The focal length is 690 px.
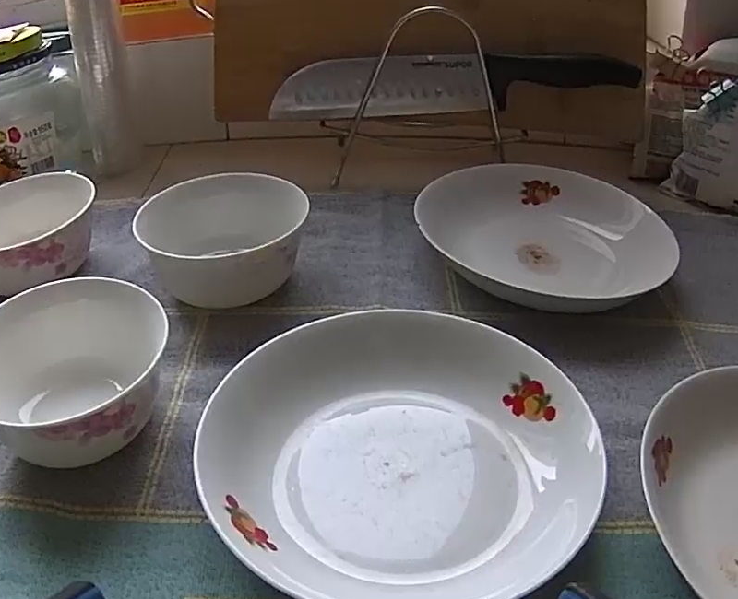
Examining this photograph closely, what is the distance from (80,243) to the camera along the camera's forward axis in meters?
0.429

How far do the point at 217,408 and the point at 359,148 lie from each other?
0.366 m

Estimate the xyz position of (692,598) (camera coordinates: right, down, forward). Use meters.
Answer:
(0.143, 0.123, 0.254)

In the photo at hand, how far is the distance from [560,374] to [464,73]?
288mm

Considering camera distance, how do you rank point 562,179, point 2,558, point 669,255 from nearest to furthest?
point 2,558
point 669,255
point 562,179

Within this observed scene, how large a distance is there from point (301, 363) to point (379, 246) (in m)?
0.153

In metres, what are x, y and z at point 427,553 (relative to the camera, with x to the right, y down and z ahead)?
(0.025, 0.104, 0.268)

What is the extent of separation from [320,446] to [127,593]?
112 mm

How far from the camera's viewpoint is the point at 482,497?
0.963 feet

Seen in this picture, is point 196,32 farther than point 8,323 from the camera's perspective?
Yes

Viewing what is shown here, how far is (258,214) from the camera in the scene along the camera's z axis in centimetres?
45.0

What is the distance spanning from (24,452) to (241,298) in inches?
6.32

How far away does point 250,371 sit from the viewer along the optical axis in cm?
32.4

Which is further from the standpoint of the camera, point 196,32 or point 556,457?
point 196,32

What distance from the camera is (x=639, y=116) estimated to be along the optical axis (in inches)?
20.92

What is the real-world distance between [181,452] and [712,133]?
19.49 inches

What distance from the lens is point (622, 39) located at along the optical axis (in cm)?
51.7

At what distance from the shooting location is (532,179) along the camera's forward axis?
0.517m

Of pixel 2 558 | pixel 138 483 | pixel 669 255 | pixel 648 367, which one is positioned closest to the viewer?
pixel 2 558

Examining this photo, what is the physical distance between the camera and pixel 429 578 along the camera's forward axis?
25.8cm

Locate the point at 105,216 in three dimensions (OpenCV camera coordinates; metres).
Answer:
(-0.204, -0.071, 0.511)

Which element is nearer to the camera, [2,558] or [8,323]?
[2,558]

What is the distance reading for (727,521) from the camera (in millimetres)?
281
